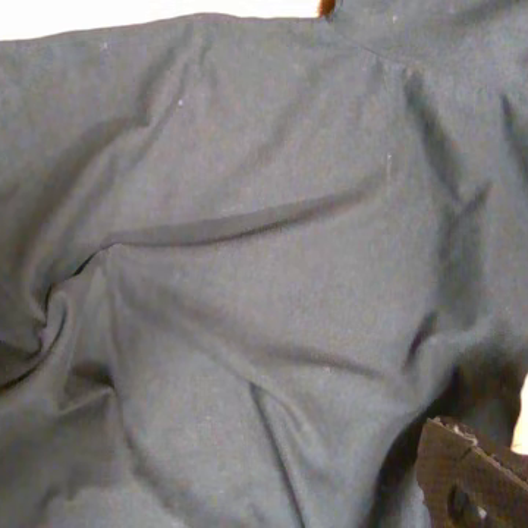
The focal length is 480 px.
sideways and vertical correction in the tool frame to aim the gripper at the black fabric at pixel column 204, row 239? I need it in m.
It's 0.006 meters right and 0.040 meters down in the gripper's frame.
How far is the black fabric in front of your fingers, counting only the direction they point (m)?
That'd be 0.192 meters.
